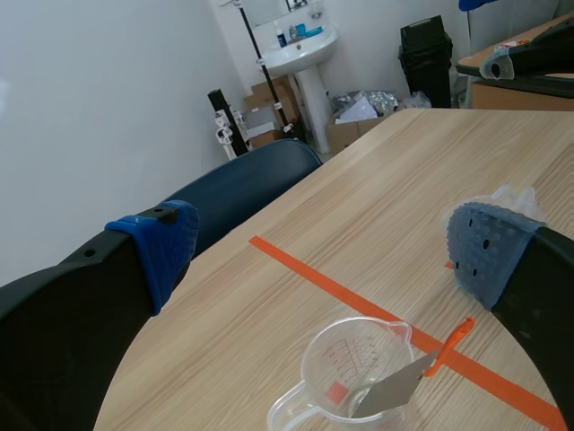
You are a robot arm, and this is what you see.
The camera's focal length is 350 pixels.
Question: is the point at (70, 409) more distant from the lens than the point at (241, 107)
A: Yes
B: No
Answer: B

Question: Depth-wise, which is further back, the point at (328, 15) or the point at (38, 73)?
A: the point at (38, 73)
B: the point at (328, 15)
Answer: B

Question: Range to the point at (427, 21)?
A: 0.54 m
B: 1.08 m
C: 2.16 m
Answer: C

